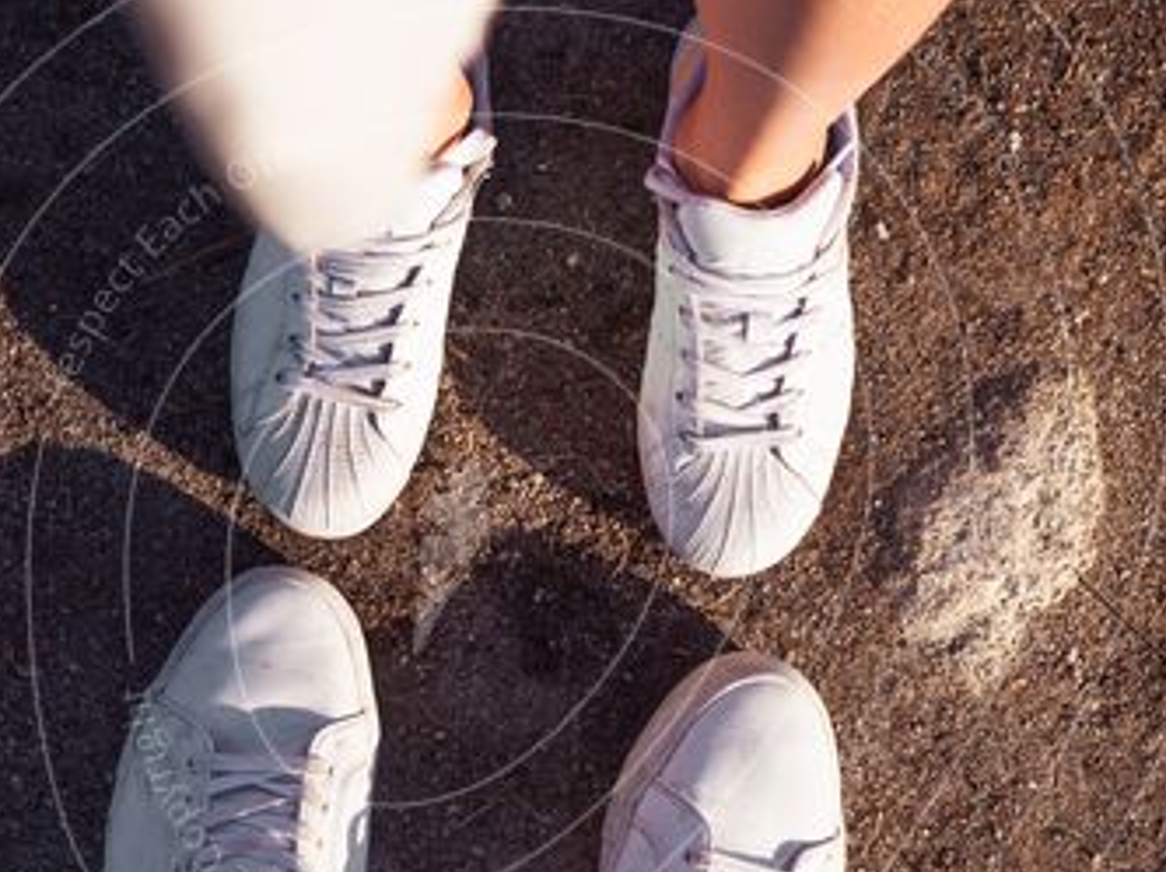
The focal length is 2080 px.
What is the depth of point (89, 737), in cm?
91.5
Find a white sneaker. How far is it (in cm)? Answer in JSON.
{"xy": [253, 807], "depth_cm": 91.1}
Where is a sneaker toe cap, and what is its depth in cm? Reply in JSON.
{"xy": [733, 509], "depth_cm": 88.2}
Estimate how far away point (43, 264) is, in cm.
89.5
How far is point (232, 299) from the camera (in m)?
0.90
